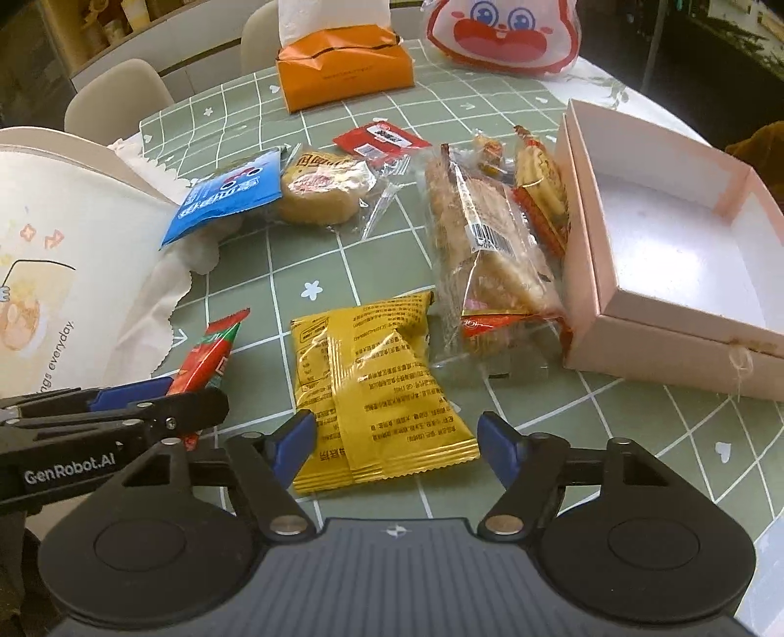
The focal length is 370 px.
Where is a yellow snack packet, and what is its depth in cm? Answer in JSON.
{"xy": [363, 372], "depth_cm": 16.8}
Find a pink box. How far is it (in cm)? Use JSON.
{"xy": [673, 264], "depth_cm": 21.7}
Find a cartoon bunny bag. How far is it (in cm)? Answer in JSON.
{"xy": [513, 36], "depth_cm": 34.4}
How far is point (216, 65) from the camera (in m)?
0.854
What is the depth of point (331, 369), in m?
0.172
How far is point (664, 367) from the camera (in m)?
0.160
